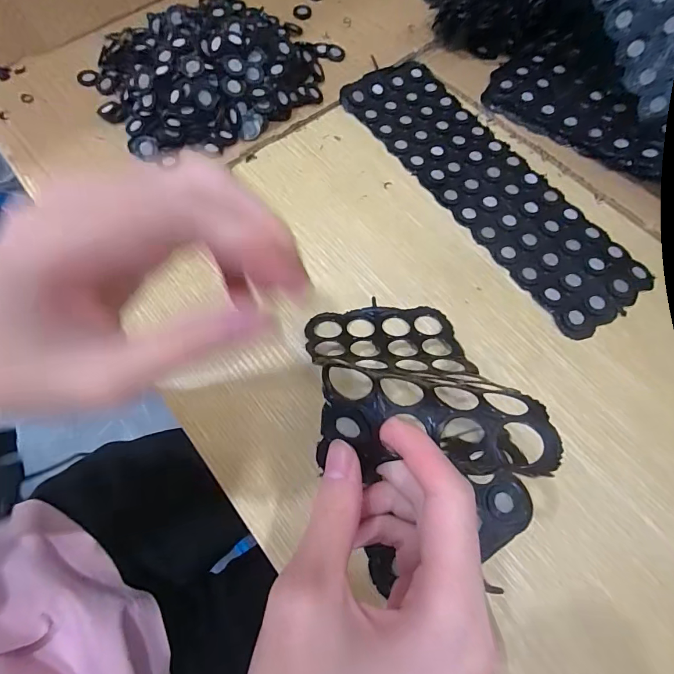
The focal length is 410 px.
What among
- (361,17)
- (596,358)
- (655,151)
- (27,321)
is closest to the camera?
(27,321)

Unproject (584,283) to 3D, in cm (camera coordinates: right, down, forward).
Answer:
(18.2, -3.9, 29.9)

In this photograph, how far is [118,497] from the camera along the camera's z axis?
0.391m

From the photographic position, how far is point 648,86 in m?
0.309

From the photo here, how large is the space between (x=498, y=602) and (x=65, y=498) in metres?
0.370

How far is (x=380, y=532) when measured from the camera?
0.568ft

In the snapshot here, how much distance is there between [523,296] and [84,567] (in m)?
0.396

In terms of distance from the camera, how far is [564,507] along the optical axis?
0.238 m

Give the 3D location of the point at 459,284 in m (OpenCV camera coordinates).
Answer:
(0.090, -0.039, 0.299)

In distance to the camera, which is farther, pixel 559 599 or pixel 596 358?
pixel 596 358

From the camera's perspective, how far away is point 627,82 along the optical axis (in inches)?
12.43

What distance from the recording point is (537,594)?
0.220m

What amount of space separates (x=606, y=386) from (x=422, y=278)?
14.2 cm

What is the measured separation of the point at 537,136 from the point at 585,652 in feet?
1.229

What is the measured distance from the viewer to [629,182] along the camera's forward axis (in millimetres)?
337

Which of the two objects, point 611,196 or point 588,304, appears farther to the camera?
point 611,196

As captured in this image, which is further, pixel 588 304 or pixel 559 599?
pixel 588 304

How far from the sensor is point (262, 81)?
0.342 metres

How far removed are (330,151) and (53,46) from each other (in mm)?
280

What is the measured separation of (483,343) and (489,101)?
0.243 m

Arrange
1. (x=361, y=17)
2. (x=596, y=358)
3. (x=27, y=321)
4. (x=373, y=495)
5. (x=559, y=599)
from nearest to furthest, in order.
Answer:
(x=27, y=321) < (x=373, y=495) < (x=559, y=599) < (x=596, y=358) < (x=361, y=17)

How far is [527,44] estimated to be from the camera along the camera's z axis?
386 millimetres

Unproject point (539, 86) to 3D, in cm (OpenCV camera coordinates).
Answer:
(18.2, -22.5, 36.7)
